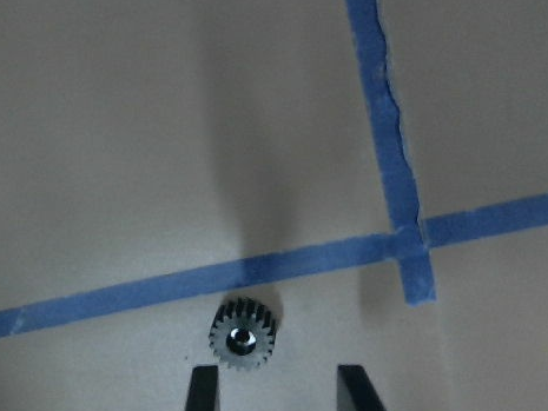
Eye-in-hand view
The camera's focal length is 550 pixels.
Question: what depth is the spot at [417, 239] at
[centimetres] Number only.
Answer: 17.6

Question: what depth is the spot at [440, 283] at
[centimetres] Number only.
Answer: 18.0

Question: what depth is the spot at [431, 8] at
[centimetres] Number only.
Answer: 15.9

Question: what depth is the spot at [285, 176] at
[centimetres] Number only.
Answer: 17.4

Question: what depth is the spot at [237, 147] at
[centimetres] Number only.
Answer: 17.2

